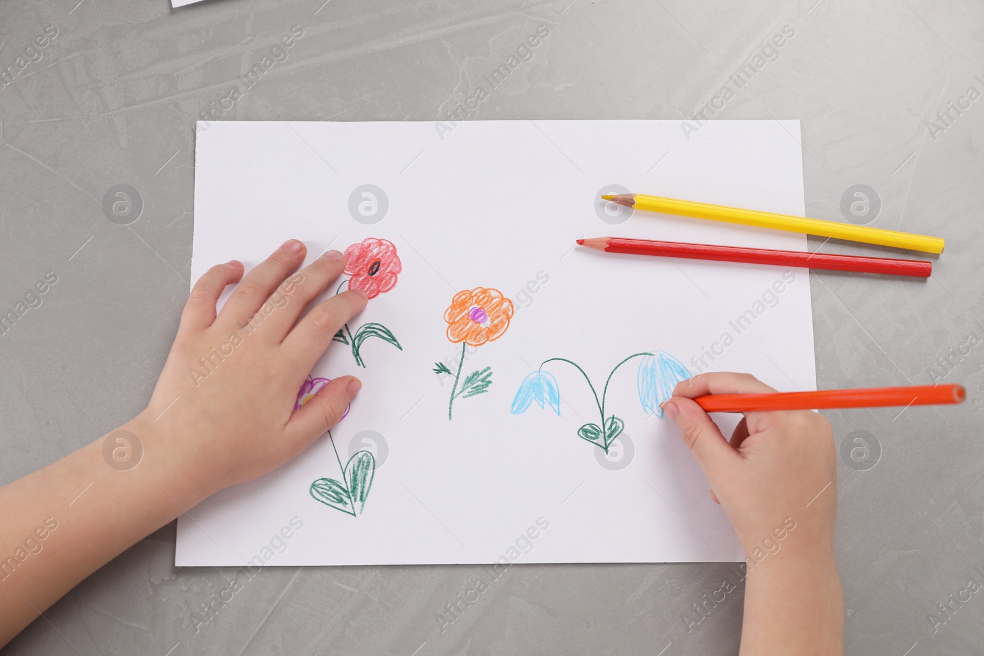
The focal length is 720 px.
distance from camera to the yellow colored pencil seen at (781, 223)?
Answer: 0.37m
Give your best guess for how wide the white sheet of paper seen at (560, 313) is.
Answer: 0.31m
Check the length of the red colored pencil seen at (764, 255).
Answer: 0.18m
